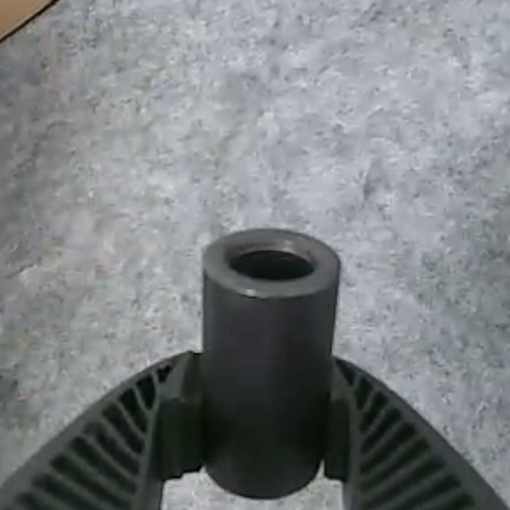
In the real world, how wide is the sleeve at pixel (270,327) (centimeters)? Around 2.0 centimeters across.
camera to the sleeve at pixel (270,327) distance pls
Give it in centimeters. 11.1 centimeters, roughly.
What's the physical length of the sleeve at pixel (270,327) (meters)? 0.042 meters or so.
